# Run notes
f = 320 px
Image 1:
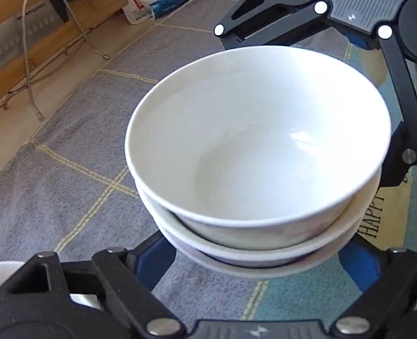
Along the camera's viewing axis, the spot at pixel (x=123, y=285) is 3.1 inches out.
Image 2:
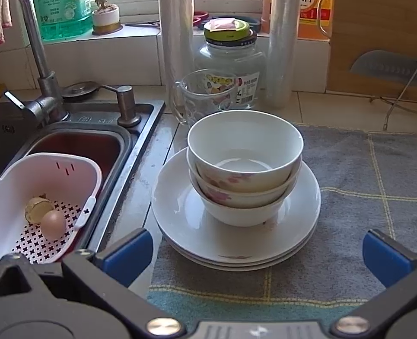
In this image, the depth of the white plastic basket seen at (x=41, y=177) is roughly 19.7 inches.
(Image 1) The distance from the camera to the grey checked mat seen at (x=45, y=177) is 12.0 inches.
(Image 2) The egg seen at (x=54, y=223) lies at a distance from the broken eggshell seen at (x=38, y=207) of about 2.1 inches.
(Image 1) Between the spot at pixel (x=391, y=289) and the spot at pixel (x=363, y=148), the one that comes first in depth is the spot at pixel (x=391, y=289).
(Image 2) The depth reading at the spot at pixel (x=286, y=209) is 13.9 inches.
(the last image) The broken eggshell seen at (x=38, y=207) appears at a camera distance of 18.2 inches.
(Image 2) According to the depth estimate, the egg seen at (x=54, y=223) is 17.2 inches from the camera.
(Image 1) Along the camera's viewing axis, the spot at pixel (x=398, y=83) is 5.1 inches out.
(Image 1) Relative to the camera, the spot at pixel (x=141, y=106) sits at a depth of 5.4 inches.
